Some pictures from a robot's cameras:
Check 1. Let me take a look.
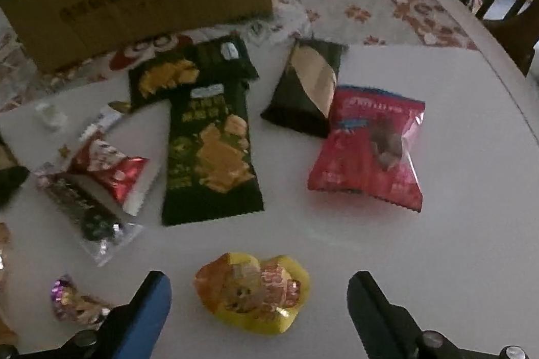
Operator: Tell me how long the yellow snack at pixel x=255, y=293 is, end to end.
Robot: I'd put the yellow snack at pixel x=255, y=293 at 4.6 centimeters.
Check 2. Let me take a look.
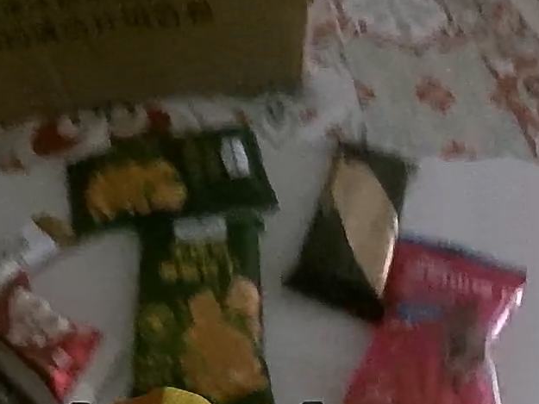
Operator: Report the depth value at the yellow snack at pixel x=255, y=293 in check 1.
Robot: About 12.0 centimeters from the camera.
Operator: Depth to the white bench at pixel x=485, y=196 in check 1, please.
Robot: The camera is 14.6 centimeters from the white bench at pixel x=485, y=196 in check 1.
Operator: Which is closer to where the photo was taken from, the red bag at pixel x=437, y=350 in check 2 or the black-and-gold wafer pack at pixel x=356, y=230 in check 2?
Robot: The red bag is closest.
